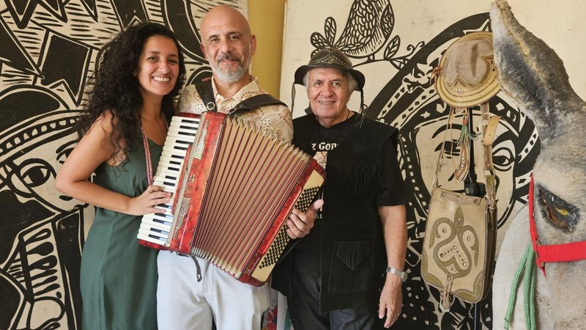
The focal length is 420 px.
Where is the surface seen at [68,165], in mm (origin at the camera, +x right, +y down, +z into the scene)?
(-824, 1, 1524)

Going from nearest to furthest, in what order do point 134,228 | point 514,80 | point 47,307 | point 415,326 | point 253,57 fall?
1. point 514,80
2. point 134,228
3. point 47,307
4. point 415,326
5. point 253,57

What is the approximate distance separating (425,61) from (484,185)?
0.85m

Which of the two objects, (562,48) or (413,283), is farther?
(413,283)

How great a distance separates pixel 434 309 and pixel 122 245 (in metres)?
1.67

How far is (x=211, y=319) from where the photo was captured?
5.36 feet

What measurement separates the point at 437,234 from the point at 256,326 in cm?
86

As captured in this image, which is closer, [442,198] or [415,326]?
[442,198]

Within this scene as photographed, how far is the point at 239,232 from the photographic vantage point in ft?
4.97

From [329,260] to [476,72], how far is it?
924 millimetres

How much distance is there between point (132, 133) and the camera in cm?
155

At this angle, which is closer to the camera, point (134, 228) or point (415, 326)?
point (134, 228)

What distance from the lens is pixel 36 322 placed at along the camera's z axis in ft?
6.33

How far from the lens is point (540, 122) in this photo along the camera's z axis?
84cm

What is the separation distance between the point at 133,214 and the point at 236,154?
44 cm

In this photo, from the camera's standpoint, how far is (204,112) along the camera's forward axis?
4.97ft

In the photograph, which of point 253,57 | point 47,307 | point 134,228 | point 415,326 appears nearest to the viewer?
point 134,228

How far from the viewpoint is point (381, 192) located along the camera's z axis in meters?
1.71

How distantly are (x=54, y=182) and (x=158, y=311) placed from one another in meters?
0.83

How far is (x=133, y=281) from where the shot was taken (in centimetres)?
157

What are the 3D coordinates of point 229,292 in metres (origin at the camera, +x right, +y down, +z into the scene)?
(-0.24, 0.48, 1.57)

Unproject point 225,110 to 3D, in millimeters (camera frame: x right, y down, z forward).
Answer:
(-274, -221, 1678)

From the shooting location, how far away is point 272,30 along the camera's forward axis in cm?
304
